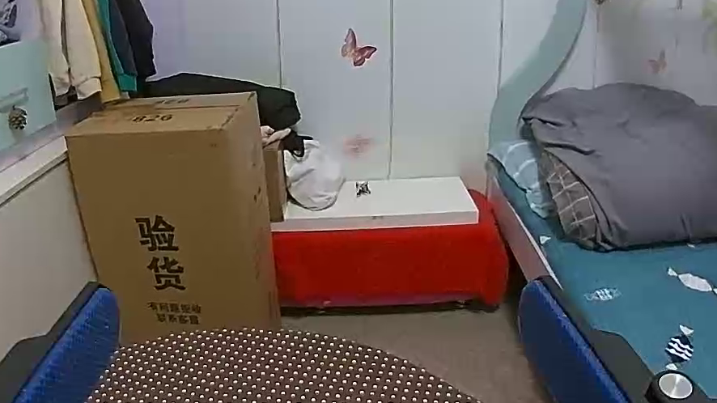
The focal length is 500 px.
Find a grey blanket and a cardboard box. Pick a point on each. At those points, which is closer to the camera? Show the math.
Grey blanket: at (665, 167), depth ≈ 114.8 cm
Cardboard box: at (274, 167), depth ≈ 157.7 cm
Comparison: 114.8 < 157.7
Closer to the camera: grey blanket
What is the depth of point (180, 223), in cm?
118.9
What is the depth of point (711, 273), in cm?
99.7
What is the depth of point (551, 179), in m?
1.326
